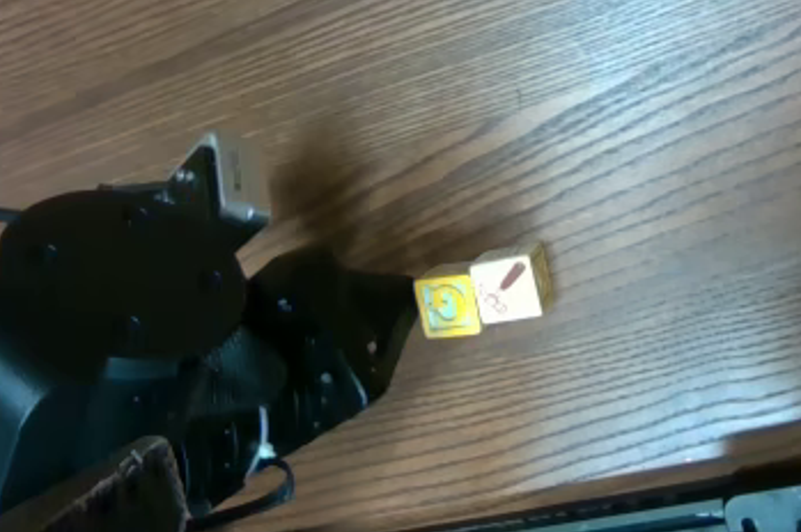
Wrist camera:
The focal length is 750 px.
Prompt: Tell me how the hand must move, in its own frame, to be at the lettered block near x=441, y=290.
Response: 3.5 cm left, 11.5 cm down, 23.9 cm forward.

